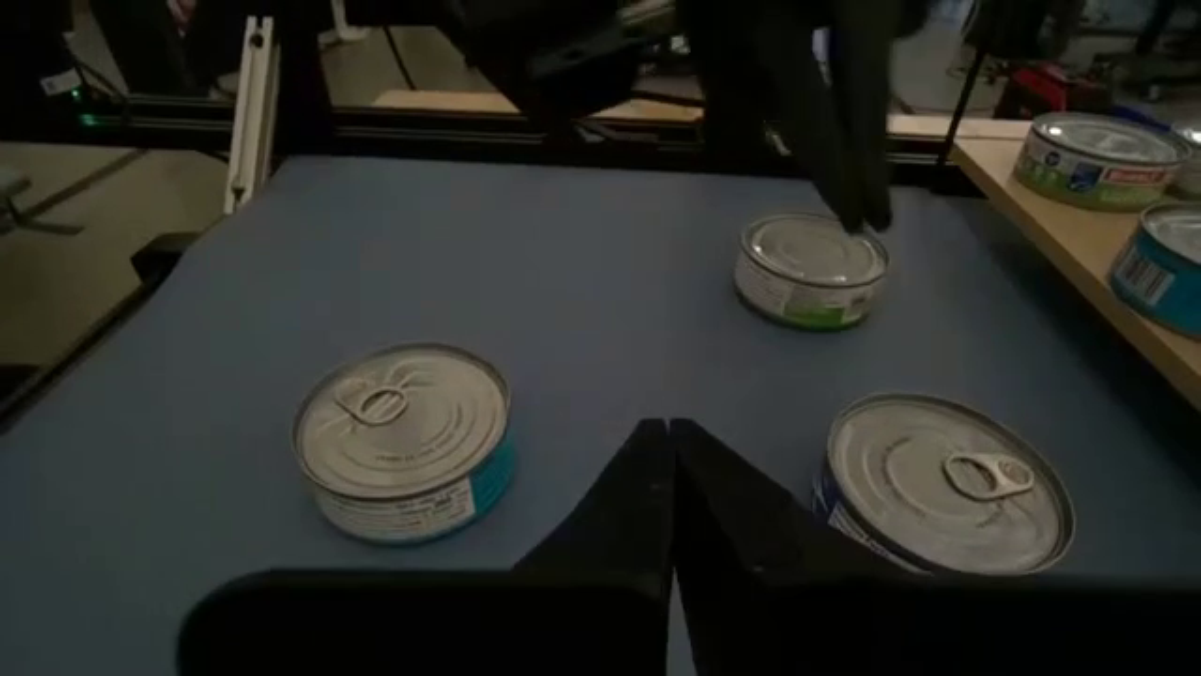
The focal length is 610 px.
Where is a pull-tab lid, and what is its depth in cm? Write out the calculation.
Location: (798, 243)
Edge pixels: (743, 235), (886, 264)
Span in the image = √((886 − 743)² + (264 − 235)²) = 146 px
True span ≈ 8.2 cm
Depth = focal length × true span ÷ span in the image = 610 × 8.2 ÷ 146 = 34.3 cm
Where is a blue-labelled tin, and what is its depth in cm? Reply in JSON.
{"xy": [1156, 265], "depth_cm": 28.0}
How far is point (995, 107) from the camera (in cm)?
287.3
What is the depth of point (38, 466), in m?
0.26
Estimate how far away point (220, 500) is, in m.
0.24
